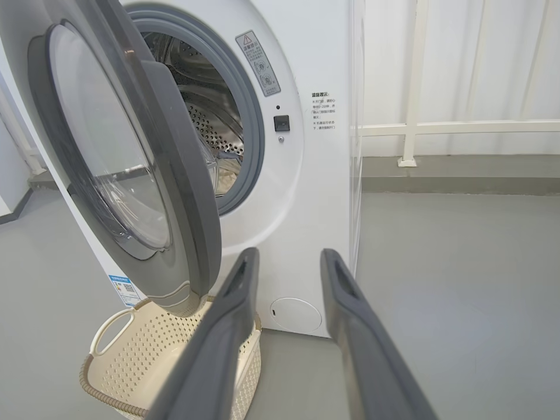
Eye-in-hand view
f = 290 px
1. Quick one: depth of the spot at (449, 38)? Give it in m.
Roughly 0.953 m.
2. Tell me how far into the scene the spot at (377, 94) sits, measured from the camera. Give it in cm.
Estimated at 106.3 cm.
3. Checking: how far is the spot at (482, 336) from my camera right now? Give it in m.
Maybe 0.559 m.
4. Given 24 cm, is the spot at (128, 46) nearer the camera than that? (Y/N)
Y
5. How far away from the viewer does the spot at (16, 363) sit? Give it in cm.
I'd say 62.9 cm.
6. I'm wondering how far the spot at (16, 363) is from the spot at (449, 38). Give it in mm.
I get 1545 mm.
